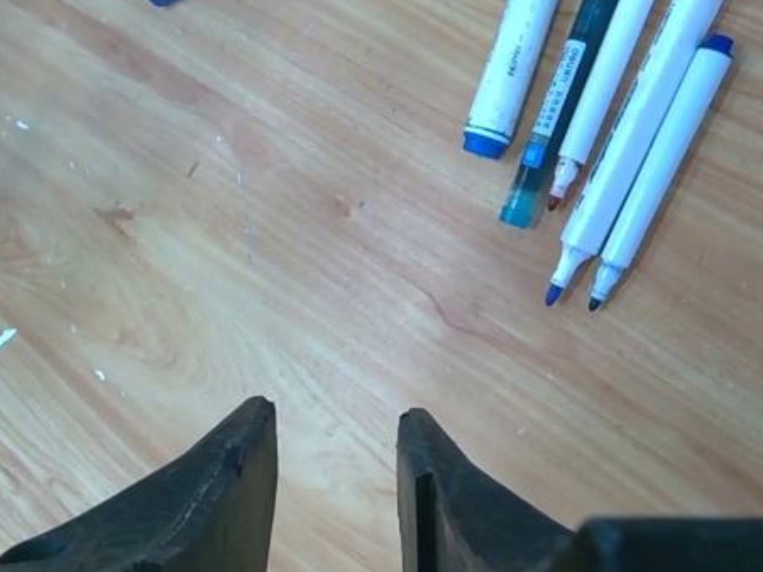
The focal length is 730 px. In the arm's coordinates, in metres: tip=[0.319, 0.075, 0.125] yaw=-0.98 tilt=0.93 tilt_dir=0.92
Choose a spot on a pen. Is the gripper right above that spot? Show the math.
Pen: pixel (691, 102)
Where the gripper would land: (478, 376)
Error right in the picture ≈ 0.067 m
Error up in the picture ≈ 0.082 m
Picture right, in the arm's axes = (cos(yaw), sin(yaw)) = (cos(-0.98), sin(-0.98)) = (0.557, -0.830)
Picture up, in the arm's axes = (-sin(yaw), cos(yaw)) = (0.830, 0.557)
Move = error right × picture right + error up × picture up = 0.067 × (0.557, -0.830) + 0.082 × (0.830, 0.557) = (0.105, -0.010) m
New position = tip + move = (0.319, 0.075) + (0.105, -0.010) = (0.424, 0.065) m
Length of the move = √(0.105² + (-0.010)²) = 0.105 m
Lined up (within 0.02 m)? 0.105 ≥ 0.02, so no
